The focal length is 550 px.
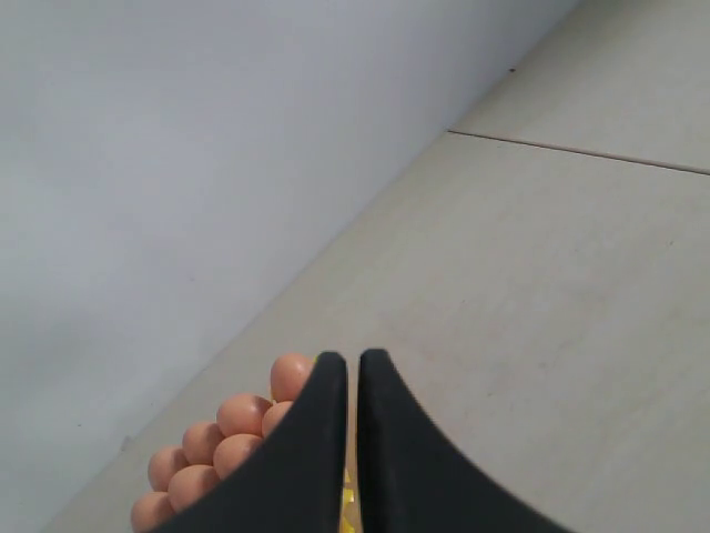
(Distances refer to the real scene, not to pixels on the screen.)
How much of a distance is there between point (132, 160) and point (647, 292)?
1.710 ft

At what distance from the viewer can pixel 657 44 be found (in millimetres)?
589

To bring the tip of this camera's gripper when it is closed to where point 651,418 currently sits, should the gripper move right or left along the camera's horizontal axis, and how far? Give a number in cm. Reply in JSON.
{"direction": "right", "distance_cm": 17.1}

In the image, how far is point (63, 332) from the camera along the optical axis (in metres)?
0.636

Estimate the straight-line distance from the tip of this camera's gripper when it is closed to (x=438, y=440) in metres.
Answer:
0.039

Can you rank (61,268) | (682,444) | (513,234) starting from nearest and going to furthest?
(682,444)
(513,234)
(61,268)

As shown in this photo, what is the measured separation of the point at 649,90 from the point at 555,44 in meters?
0.241

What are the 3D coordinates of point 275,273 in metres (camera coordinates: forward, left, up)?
(0.719, 0.102, -0.041)

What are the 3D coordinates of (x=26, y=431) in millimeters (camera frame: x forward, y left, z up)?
(649, 385, -222)

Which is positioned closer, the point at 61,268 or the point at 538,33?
the point at 61,268

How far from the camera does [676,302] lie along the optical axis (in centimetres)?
35.7

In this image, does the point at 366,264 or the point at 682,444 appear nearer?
the point at 682,444

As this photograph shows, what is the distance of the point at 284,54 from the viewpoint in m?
0.647

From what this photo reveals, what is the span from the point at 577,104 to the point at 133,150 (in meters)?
0.493

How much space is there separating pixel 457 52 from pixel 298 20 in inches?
8.84

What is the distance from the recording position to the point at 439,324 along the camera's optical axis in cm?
49.6

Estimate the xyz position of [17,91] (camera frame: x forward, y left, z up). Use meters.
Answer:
(0.553, 0.337, 0.151)

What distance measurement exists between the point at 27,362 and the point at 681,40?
790mm

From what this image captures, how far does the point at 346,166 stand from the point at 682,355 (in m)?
0.470

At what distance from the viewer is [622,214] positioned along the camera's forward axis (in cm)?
44.4

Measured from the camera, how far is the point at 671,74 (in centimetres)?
53.6

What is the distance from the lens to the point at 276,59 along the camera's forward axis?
64.5 centimetres

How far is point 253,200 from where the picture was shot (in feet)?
2.233

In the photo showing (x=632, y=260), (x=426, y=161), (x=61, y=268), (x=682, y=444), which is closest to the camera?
(x=682, y=444)

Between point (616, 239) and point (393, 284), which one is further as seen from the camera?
point (393, 284)

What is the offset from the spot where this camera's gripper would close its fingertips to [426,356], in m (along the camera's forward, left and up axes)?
(0.357, -0.064, -0.068)

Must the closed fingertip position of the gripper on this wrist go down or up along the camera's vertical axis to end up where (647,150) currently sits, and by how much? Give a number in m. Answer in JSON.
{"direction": "up", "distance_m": 0.112}
